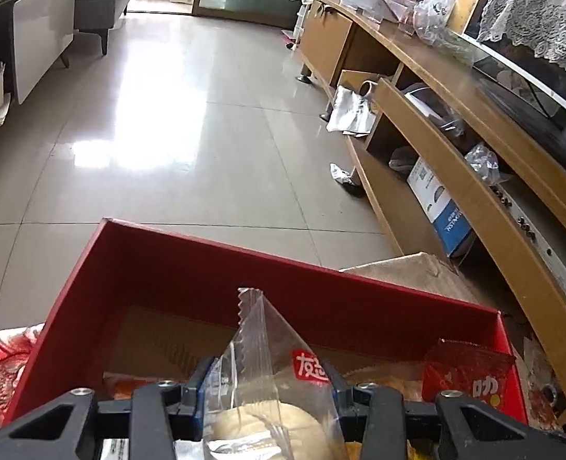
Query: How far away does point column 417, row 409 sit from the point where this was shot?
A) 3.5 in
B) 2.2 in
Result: A) 3.5 in
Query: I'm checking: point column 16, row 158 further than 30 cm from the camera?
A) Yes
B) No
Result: A) Yes
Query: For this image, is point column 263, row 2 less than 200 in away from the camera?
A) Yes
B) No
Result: A) Yes
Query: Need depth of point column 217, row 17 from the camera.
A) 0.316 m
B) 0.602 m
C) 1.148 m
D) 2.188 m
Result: D) 2.188 m
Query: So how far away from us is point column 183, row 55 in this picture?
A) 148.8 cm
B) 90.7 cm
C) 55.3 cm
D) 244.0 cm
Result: A) 148.8 cm
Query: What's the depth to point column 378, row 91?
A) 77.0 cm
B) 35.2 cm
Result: A) 77.0 cm
